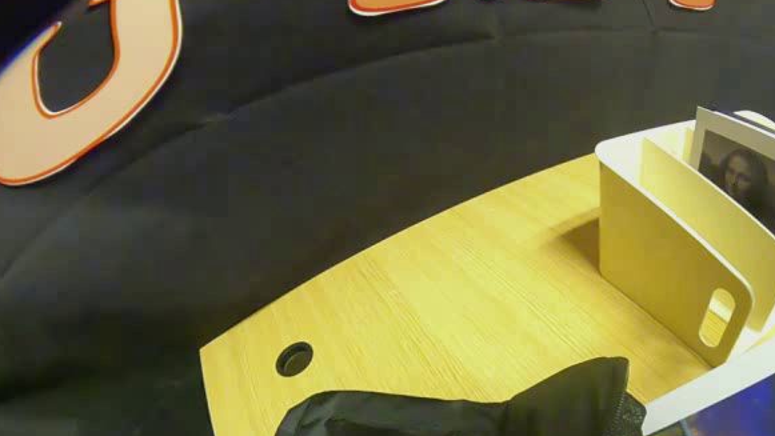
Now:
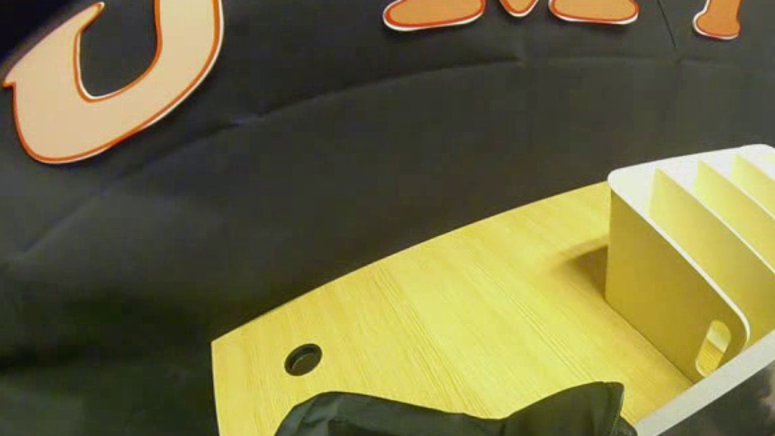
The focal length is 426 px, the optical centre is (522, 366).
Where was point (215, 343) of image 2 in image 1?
[203, 350]
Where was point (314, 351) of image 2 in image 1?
[304, 349]
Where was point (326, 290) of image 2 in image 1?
[311, 285]
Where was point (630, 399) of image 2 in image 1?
[635, 374]
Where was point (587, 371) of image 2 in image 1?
[588, 347]
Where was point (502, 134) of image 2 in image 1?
[479, 113]
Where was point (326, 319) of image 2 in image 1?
[314, 315]
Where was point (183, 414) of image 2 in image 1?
[179, 425]
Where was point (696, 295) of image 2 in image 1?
[695, 263]
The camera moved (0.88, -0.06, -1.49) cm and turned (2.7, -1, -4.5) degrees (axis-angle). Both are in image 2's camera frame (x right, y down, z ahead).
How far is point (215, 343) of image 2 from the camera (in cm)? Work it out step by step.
Match in image 1: (203, 350)
Lens distortion: too large to triangulate
Estimated depth ≈ 54.8 cm
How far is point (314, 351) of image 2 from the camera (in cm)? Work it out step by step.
Match in image 1: (304, 349)
Lens distortion: too large to triangulate
Estimated depth ≈ 52.9 cm
